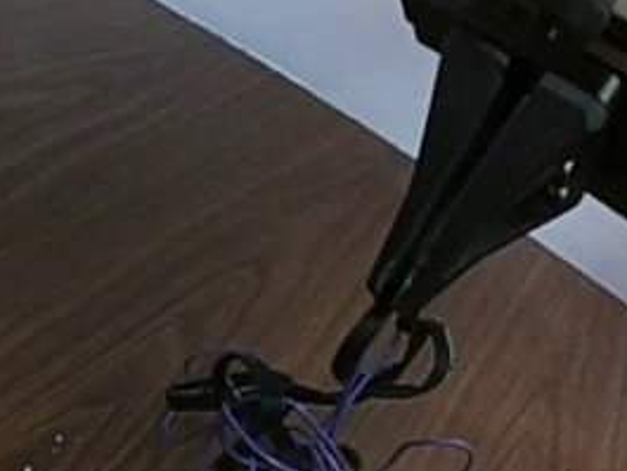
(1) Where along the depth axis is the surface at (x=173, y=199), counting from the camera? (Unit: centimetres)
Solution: Somewhere near 47.4cm.
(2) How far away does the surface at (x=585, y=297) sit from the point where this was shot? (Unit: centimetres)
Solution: It's roughly 60.3cm from the lens.
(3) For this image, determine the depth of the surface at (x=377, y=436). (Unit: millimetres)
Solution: It's roughly 391mm from the lens.
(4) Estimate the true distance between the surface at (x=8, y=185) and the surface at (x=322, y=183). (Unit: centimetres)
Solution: About 22.9cm, straight-line.
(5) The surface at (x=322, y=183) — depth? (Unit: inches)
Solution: Maybe 22.3in.
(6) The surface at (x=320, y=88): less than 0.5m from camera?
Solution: nope
